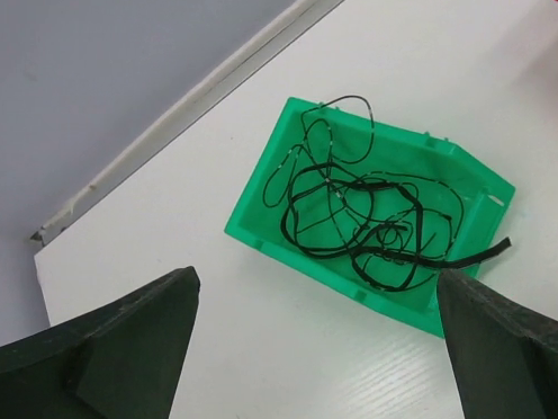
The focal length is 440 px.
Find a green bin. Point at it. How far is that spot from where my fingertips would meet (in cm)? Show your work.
Where the fingertips would meet: pixel (317, 276), depth: about 14.9 cm
Green bin: pixel (470, 195), depth: about 33.2 cm
Forward = object depth - fingertip depth = 33.2 - 14.9 = 18.3 cm
Right of the fingertips: about 10.9 cm
Down from the fingertips: about -4.1 cm
Distance = sqrt(forward^2 + right^2 + down^2) = sqrt(18.3^2 + 10.9^2 + (-4.1)^2) = 21.7 cm
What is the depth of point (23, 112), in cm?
42.9
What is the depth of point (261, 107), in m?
0.455
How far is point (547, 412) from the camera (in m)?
0.076
